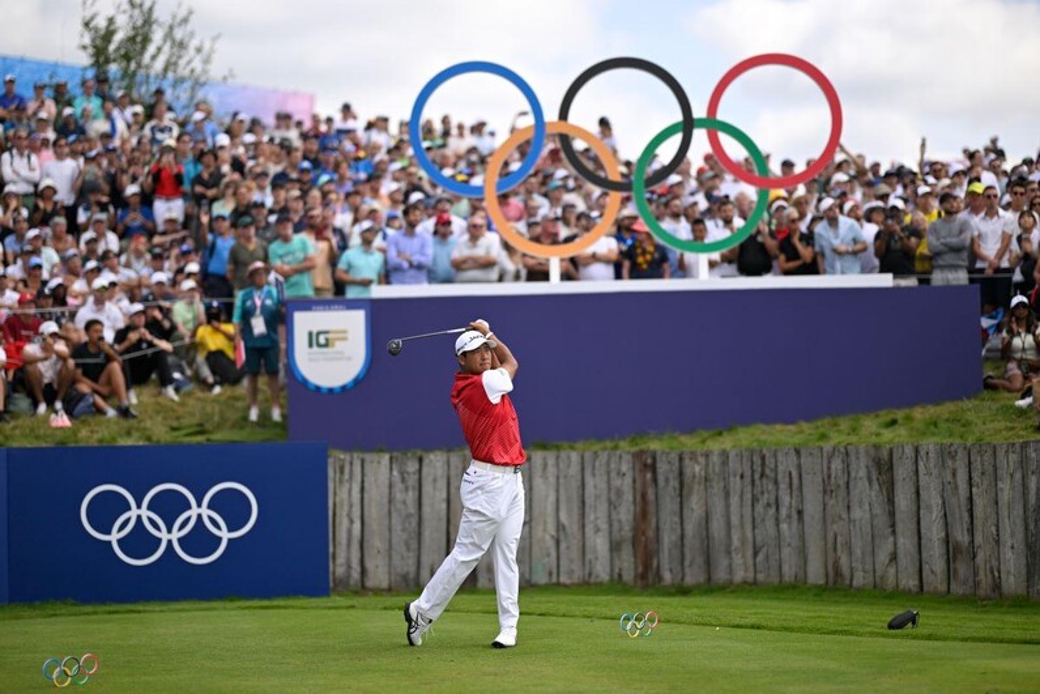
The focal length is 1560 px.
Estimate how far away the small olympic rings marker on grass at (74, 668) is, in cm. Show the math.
Edge pixels: (42, 673), (99, 666)
Actual span ≈ 37.9 cm
Apparent span = √((99 - 42)² + (673 - 666)²) = 57 px
Depth = focal length · actual span / apparent span = 1560 · 37.9 / 57 = 1037.3 cm
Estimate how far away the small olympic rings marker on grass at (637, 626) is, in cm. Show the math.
Edge pixels: (619, 624), (659, 620)
Actual span ≈ 32.3 cm
Apparent span = √((659 - 619)² + (624 - 620)²) = 40 px
Depth = focal length · actual span / apparent span = 1560 · 32.3 / 40 = 1259.7 cm
